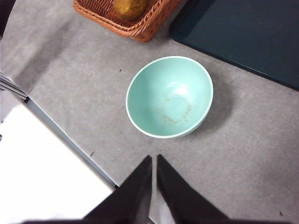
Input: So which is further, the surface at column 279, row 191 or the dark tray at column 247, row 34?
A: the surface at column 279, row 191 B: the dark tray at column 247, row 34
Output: B
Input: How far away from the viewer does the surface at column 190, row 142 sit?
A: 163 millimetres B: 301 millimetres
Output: B
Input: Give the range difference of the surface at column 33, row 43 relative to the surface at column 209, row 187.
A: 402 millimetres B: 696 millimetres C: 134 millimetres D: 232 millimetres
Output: D
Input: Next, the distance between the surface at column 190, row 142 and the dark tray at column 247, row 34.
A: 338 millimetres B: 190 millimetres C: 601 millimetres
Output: B
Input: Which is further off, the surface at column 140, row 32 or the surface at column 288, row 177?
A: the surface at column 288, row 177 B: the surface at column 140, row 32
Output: B
